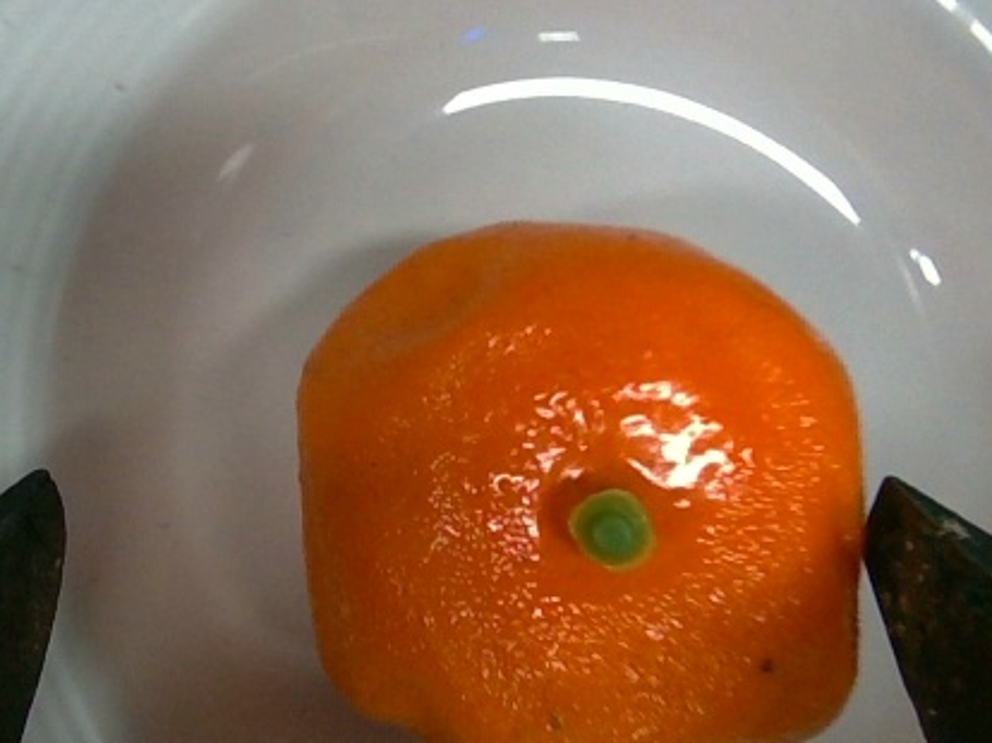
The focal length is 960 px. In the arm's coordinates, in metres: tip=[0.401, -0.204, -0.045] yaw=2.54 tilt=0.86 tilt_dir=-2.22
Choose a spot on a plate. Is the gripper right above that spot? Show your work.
Plate: pixel (787, 10)
Where the gripper would land: (464, 511)
Offset right in the picture ≈ 0.058 m
Offset up in the picture ≈ 0.086 m
Picture right, in the arm's axes = (cos(yaw), sin(yaw)) = (cos(2.54), sin(2.54)) = (-0.824, 0.566)
Picture up, in the arm's axes = (-sin(yaw), cos(yaw)) = (-0.566, -0.824)
Move = offset right * picture right + offset up * picture up = 0.058 * (-0.824, 0.566) + 0.086 * (-0.566, -0.824) = (-0.096, -0.038) m
New position = tip + move = (0.401, -0.204) + (-0.096, -0.038) = (0.305, -0.242) m
Length of the move = sqrt((-0.096)^2 + (-0.038)^2) = 0.103 m
Lined up (within 0.02 m)? 0.103 >= 0.02, so no
